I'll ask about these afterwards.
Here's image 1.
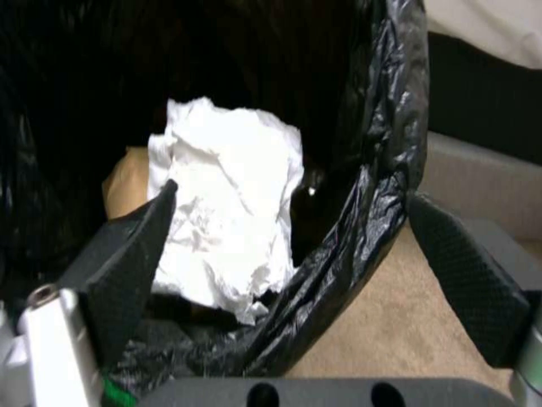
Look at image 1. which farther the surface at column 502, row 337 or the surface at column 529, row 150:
the surface at column 529, row 150
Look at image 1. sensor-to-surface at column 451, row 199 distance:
59 cm
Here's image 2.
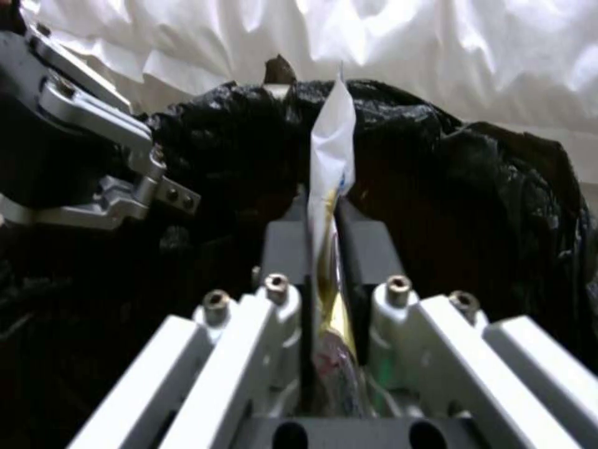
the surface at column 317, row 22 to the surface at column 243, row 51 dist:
10 cm
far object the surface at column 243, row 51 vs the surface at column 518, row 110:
the surface at column 243, row 51
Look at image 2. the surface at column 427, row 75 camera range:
31 cm
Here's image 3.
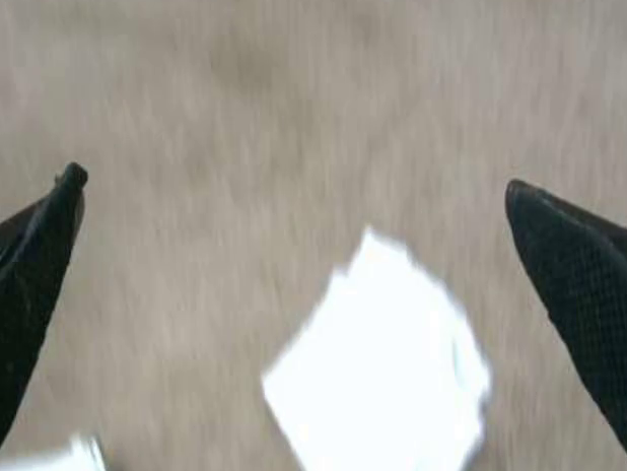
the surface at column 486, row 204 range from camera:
39 cm
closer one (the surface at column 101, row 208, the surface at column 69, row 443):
the surface at column 69, row 443
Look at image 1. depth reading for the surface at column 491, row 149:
54 cm
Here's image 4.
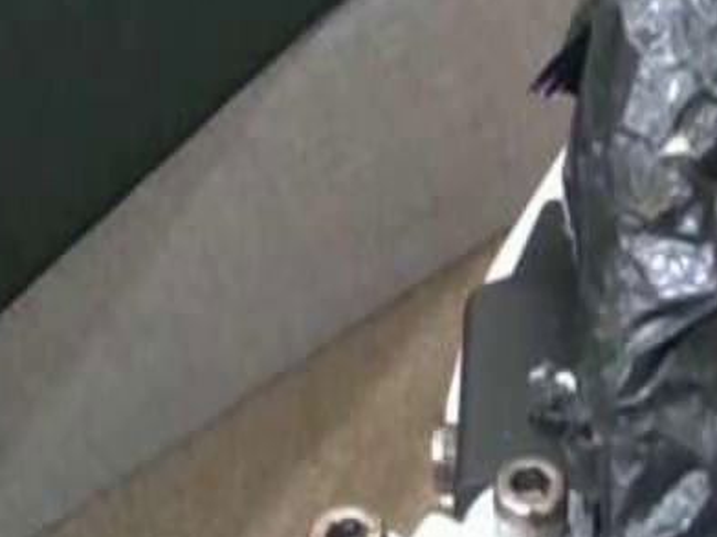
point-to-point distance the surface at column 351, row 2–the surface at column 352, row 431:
19 cm
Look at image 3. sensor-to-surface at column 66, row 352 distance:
30 cm
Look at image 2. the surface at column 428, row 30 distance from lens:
30 cm
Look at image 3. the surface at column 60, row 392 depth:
29 cm
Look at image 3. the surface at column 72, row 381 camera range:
29 cm
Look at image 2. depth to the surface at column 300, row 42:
36 cm
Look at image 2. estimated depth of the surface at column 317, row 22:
35 cm
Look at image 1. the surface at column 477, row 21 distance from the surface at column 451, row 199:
28 cm
